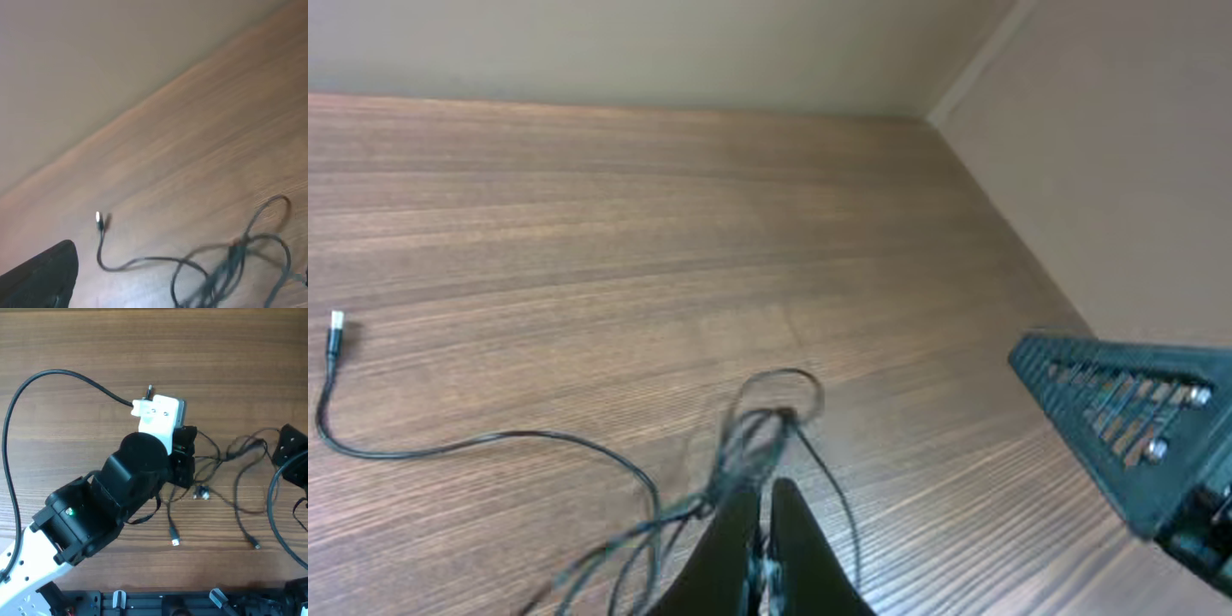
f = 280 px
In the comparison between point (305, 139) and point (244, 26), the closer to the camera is point (305, 139).
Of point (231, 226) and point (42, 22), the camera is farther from point (42, 22).
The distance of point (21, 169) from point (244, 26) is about 62.4 centimeters.
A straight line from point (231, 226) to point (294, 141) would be 14.3 centimeters long.
